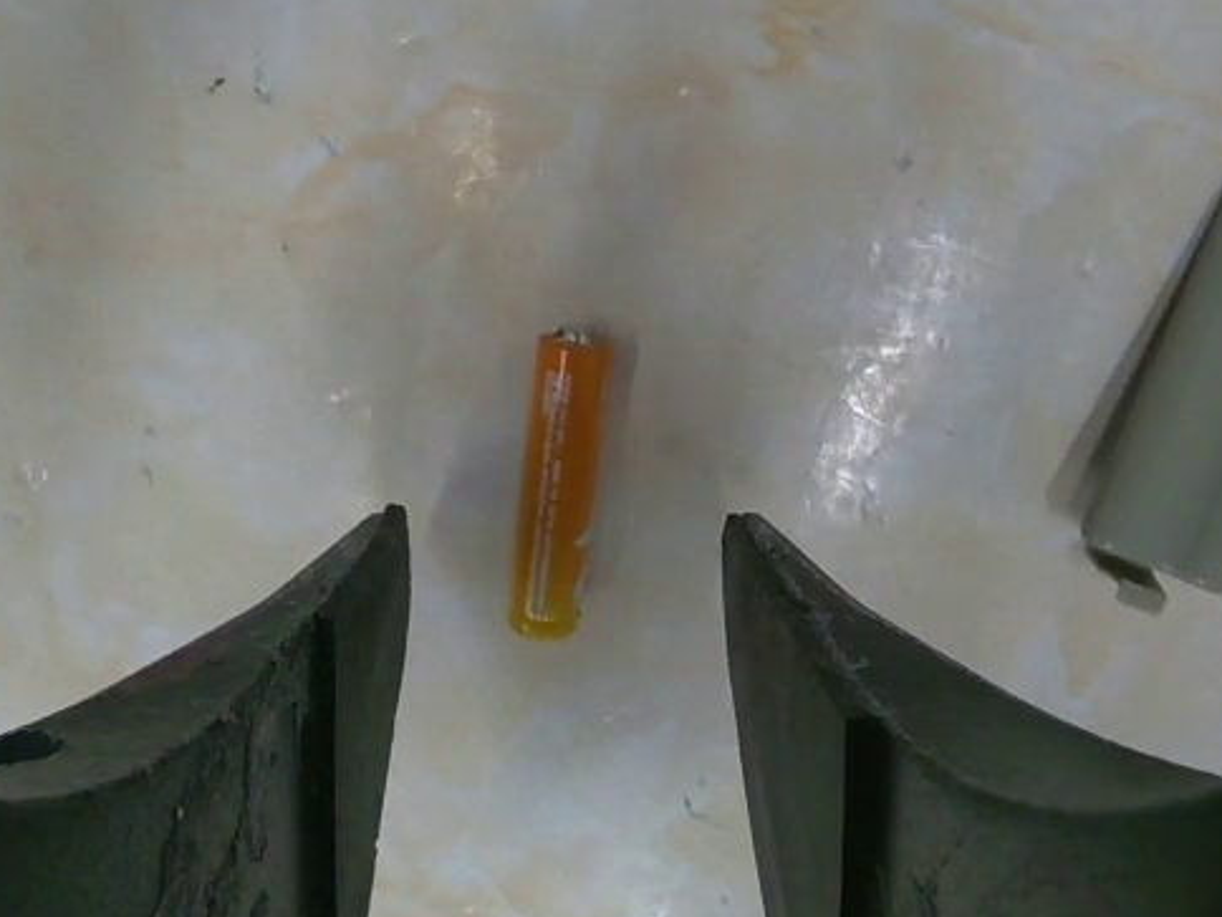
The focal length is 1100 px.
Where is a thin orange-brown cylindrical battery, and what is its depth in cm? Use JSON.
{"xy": [574, 359], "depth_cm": 14.7}
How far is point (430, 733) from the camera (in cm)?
16.9
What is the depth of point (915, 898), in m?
0.065
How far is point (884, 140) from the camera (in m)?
0.147
